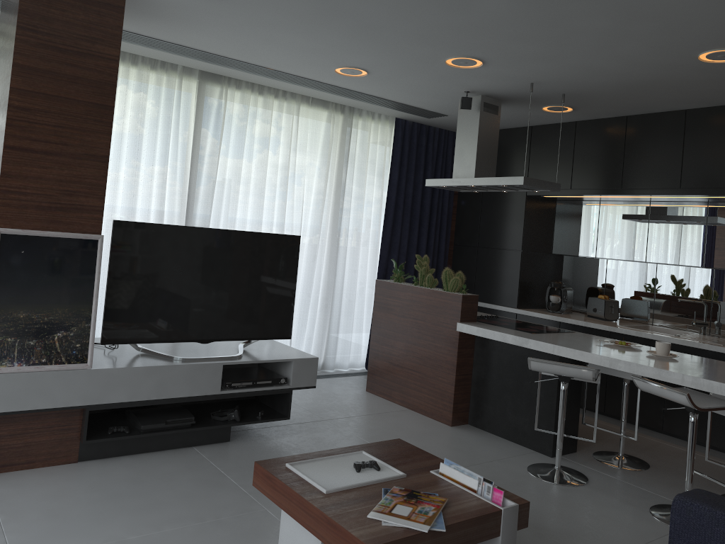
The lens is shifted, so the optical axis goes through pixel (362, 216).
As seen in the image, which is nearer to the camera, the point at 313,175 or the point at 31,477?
the point at 31,477

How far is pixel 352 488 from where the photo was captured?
2441 mm

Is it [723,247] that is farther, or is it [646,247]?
[646,247]

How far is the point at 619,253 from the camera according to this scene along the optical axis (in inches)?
227

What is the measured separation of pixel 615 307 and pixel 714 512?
12.1ft

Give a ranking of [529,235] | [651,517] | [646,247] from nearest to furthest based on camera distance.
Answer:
[651,517]
[646,247]
[529,235]

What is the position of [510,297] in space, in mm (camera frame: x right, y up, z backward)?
(1450, -802, -6143)

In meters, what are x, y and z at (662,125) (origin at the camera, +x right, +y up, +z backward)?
(2.43, 0.73, -5.07)

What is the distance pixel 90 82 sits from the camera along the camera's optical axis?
328 centimetres

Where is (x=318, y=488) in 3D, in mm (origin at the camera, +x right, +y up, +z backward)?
(-170, -1048, -2409)

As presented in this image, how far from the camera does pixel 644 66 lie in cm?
396

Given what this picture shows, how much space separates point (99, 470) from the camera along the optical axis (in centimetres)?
322

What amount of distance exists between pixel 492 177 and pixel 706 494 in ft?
9.24

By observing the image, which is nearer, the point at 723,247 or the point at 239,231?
the point at 239,231

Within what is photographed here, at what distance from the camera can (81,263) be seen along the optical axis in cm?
327

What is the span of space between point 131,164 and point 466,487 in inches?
140

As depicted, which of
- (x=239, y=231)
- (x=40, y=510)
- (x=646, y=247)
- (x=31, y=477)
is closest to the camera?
(x=40, y=510)

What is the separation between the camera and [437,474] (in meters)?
2.66

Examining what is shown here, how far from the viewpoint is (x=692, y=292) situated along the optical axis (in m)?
5.42

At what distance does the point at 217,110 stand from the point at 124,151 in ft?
2.74

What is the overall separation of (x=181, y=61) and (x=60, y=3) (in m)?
1.71

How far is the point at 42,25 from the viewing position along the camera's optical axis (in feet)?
10.3

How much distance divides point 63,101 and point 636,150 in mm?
4327
